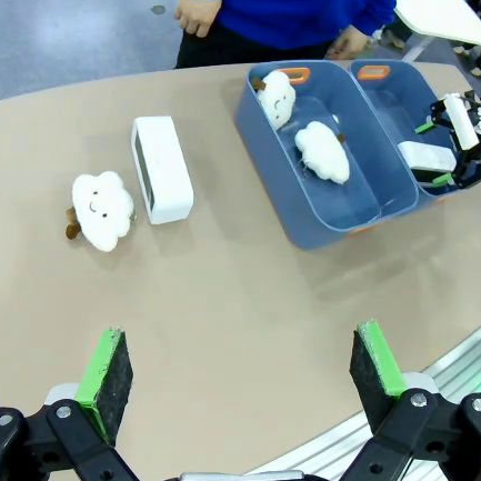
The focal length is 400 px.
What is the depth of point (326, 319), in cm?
54.4
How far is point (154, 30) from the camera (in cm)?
185.0
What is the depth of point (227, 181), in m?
0.578
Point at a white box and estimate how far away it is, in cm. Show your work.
Position in the image: (161, 168)
Edges: (149, 117), (174, 220)
Size in the image = √((174 − 149)² + (220 − 117)²) = 106 px
Actual size ≈ 13.6 cm
Depth = focal length × actual size / size in the image = 400 × 13.6 / 106 = 51.3 cm
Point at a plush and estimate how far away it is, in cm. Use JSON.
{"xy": [102, 212], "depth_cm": 45.7}
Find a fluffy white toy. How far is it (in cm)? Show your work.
Position in the image: (324, 157)
Edges: (296, 135), (349, 167)
Size in the image = √((349 − 296)² + (167 − 135)²) = 62 px
Actual size ≈ 9.4 cm
Depth = focal length × actual size / size in the image = 400 × 9.4 / 62 = 60.6 cm
